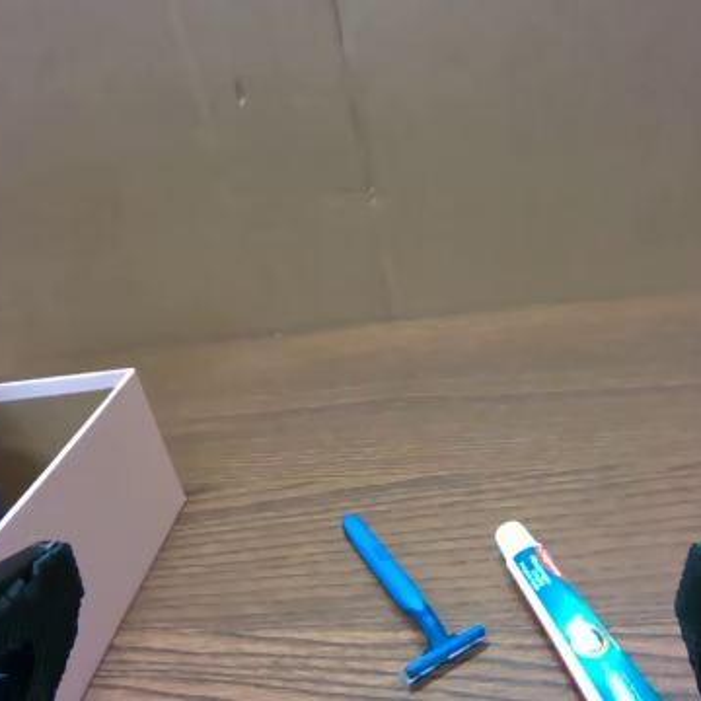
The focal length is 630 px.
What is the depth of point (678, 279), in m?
0.589
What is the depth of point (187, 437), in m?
0.507
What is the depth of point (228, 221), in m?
0.618
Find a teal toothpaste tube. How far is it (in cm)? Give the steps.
Position in the image: (606, 668)
Edge pixels: (548, 636), (588, 605)
Apparent size = sqrt((588 - 548)^2 + (636 - 605)^2) = 51 px
Real size: about 2.2 cm
Distance from the camera = focal length * real size / apparent size = 630 * 2.2 / 51 = 27.2 cm
